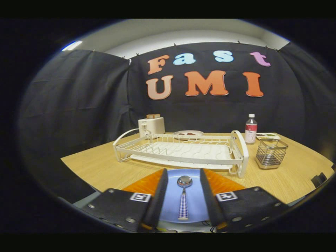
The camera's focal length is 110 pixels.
Comparing the blue plate near column 194, row 206 and the light wood-grain table near column 100, row 168, the more distant object is the light wood-grain table.
Depth-wise, of the dish rack near column 180, row 153 and the spot at pixel column 205, row 145, the nearer is the dish rack near column 180, row 153.
Of the cream toaster near column 151, row 125 and the spot at pixel column 192, row 141, the more remote from the camera is the cream toaster near column 151, row 125.
In camera coordinates, the spot at pixel column 128, row 79 has a depth of 1.14 metres.
